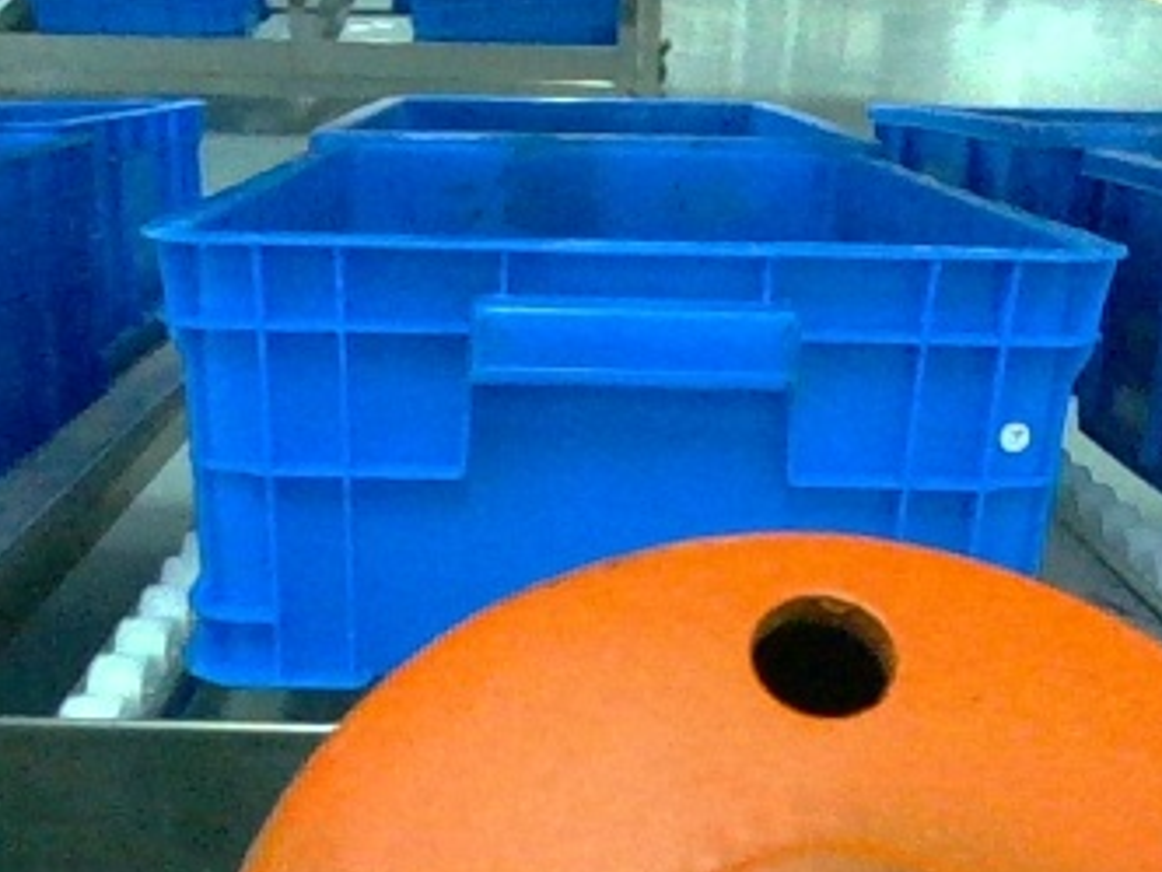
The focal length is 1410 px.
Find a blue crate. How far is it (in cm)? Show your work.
Location: (488, 365)
Endpoints: (195, 427), (1091, 340)
Apparent span = √((1091 - 195)² + (427 - 340)²) = 900 px
True span ≈ 29.6 cm
Distance = focal length × true span / apparent span = 1410 × 29.6 / 900 = 46.4 cm
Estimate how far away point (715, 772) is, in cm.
7.5
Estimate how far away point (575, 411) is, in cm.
46.1
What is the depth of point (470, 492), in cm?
47.6
